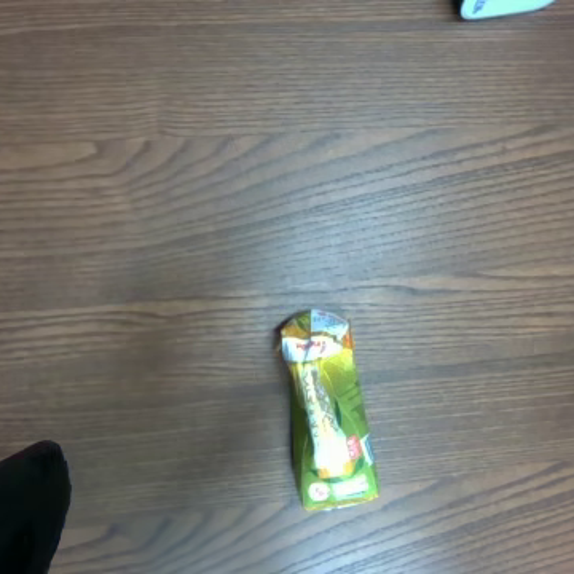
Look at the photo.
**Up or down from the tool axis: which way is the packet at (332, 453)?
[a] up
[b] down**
b

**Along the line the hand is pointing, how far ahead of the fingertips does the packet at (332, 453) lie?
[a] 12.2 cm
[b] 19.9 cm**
b

